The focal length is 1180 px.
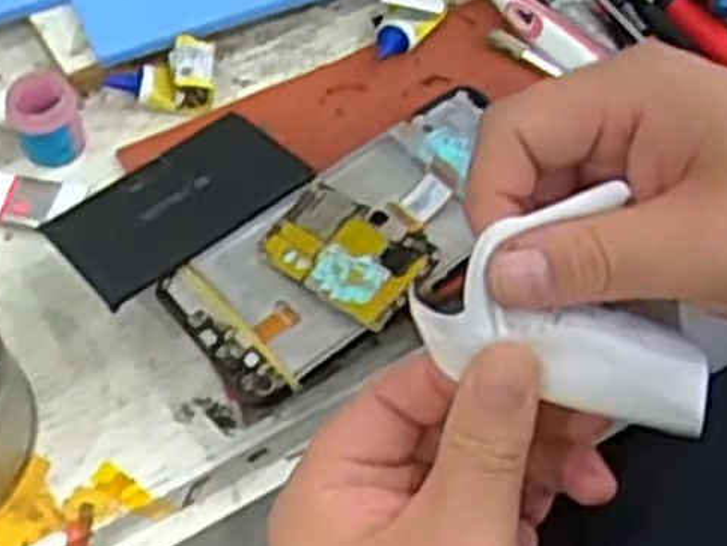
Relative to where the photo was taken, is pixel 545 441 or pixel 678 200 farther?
pixel 545 441

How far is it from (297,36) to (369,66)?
4.6 centimetres

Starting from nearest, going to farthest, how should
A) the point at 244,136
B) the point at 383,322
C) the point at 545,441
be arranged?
the point at 545,441
the point at 383,322
the point at 244,136

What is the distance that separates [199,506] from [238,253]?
3.93 inches

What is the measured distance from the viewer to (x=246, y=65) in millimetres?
581

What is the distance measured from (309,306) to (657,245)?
0.173 meters

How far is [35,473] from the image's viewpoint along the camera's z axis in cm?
46.4

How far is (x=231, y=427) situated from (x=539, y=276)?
0.616ft

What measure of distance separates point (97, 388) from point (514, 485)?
0.220 meters

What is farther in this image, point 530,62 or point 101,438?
point 530,62

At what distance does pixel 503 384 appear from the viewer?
1.043ft

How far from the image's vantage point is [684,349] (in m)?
0.336

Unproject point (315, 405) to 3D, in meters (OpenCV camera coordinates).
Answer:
(-0.019, 0.052, 0.472)

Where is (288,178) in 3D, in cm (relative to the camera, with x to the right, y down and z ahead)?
(-3.1, -4.0, 49.3)

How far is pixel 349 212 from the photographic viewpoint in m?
0.473

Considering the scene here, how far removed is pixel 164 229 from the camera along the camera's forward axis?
0.482 m

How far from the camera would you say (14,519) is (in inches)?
17.90

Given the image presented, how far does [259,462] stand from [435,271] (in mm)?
103

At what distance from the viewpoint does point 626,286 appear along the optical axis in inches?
12.80

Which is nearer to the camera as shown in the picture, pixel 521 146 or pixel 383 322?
pixel 521 146

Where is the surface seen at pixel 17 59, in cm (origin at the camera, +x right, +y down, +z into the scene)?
(-17.2, -10.7, 58.8)

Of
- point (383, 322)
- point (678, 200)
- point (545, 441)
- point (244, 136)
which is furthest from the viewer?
point (244, 136)

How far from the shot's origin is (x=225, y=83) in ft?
1.885
